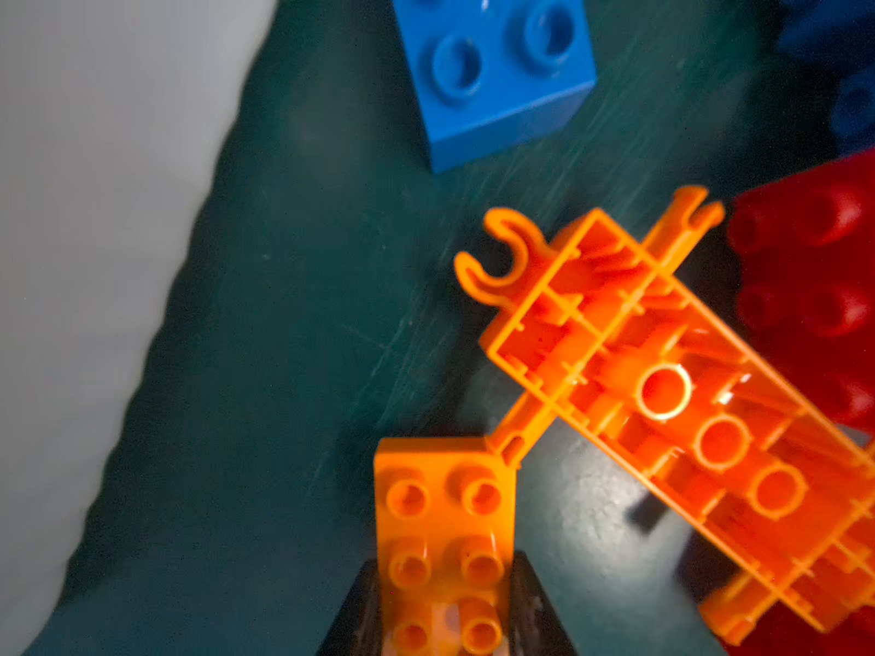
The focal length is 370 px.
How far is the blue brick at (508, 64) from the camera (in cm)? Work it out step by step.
True size ≈ 3.2 cm
Opposite edges: (414, 86), (591, 45)
Size in pixels = √((591 − 414)² + (86 − 45)²) = 182 px
Distance = focal length × true size ÷ size in pixels = 370 × 3.2 ÷ 182 = 6.5 cm
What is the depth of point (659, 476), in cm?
7.8
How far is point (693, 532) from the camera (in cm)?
9.9
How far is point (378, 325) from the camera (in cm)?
9.1
